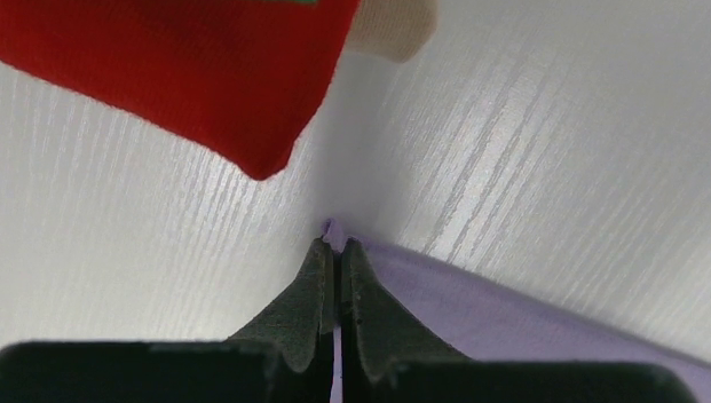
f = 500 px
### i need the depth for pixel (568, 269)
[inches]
Approx. 6.0 inches

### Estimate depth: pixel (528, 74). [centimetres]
Approx. 13.0 centimetres

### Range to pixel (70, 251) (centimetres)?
Approx. 15.6 centimetres

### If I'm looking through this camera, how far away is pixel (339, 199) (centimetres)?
Approx. 14.6 centimetres

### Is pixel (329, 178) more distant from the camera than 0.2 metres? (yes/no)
No

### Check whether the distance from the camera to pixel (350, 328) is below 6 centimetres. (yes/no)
No

